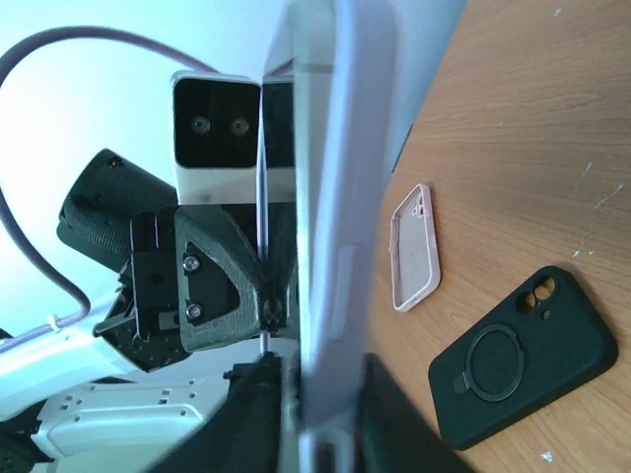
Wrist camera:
If this photo were printed across a two-page spread, which page would the white case near (x=412, y=236) be on, left or right?
=> right
To slip past the white case near (x=412, y=236) without contact, should the gripper travel along the left or right part of the frame?
=> left
